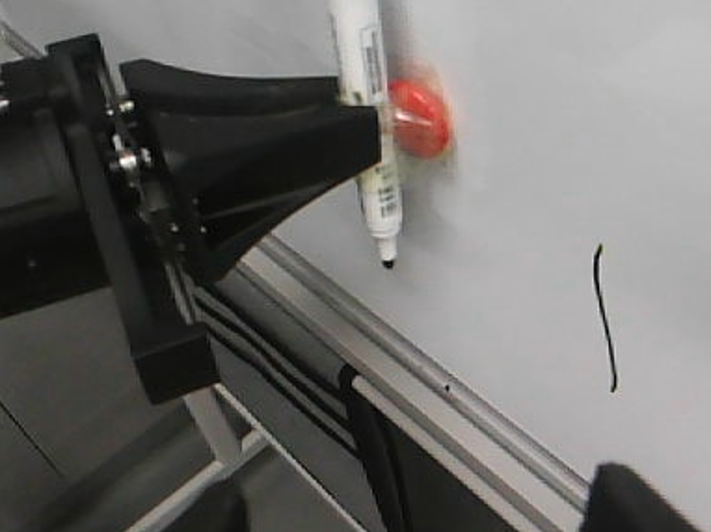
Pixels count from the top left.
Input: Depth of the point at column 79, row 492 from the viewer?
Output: Roughly 4.5 feet
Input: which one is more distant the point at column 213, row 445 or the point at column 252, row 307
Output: The point at column 213, row 445
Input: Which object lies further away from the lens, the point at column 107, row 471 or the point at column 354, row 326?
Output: The point at column 107, row 471
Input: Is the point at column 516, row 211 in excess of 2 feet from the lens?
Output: No
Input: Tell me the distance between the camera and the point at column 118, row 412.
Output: Roughly 4.3 feet
